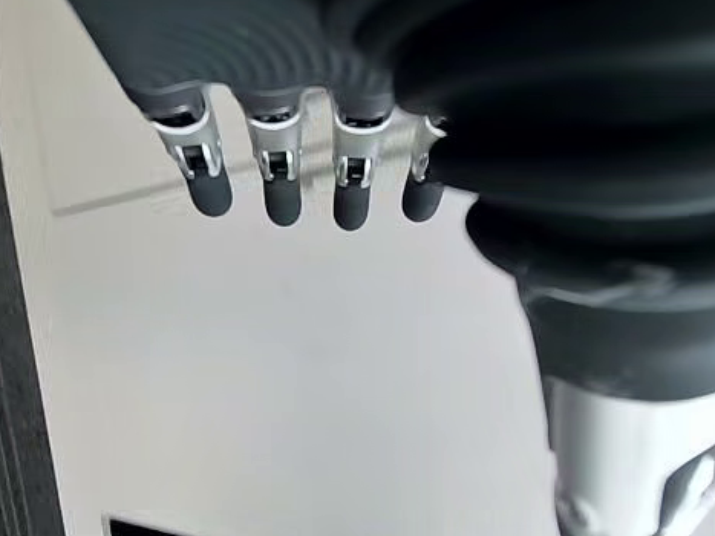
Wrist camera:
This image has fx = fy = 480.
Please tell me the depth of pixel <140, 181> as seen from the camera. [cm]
54.0 cm

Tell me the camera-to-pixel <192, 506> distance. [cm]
53.7 cm

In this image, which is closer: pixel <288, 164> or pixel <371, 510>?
pixel <288, 164>

